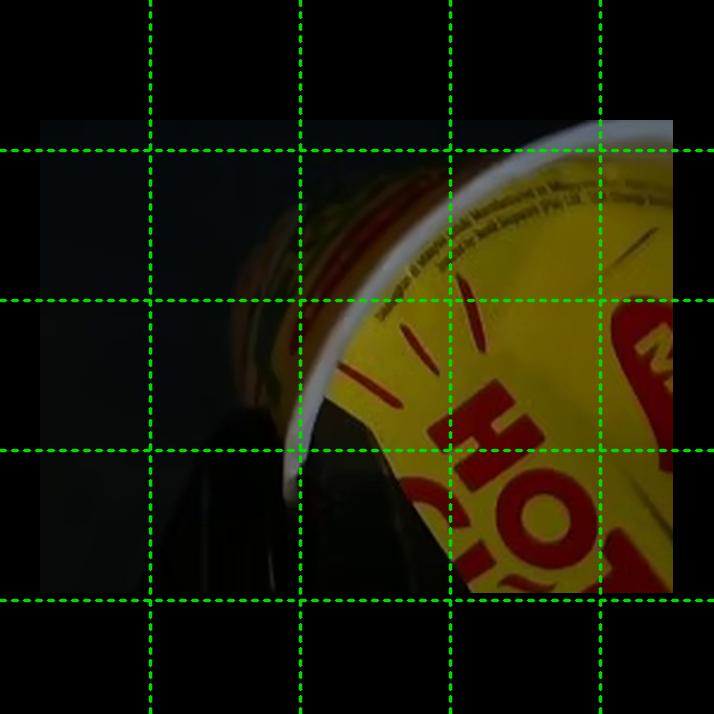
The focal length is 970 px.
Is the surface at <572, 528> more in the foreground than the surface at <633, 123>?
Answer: No.
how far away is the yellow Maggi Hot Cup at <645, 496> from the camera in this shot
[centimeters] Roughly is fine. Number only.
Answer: 13
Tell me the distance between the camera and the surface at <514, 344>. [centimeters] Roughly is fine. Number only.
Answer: 14
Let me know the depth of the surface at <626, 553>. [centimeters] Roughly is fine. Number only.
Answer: 13
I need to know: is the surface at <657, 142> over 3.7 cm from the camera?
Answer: Yes.
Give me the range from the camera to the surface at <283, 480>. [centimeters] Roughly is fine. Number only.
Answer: 9
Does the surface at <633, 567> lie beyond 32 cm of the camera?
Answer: No.
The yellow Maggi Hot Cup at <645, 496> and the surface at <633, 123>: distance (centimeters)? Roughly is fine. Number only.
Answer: 6
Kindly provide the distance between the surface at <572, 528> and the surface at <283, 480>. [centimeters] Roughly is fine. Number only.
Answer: 6
